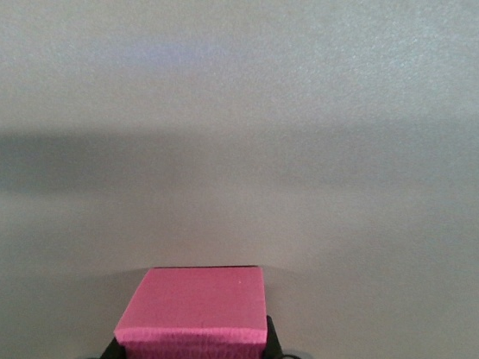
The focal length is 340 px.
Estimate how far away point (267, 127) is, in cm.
15.6
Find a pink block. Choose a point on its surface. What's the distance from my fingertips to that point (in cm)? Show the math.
Where the fingertips would meet: at (199, 330), depth ~ 16.4 cm
Pink block: at (191, 328), depth ~ 12.1 cm
Forward = object depth - fingertip depth = 12.1 - 16.4 = -4.3 cm
Right of the fingertips ~ 0.0 cm
Down from the fingertips ~ -1.6 cm
Distance = sqrt(forward**2 + right**2 + down**2) = sqrt((-4.3)**2 + 0.0**2 + (-1.6)**2) = 4.6 cm
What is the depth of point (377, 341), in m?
0.189
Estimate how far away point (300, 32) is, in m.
0.143
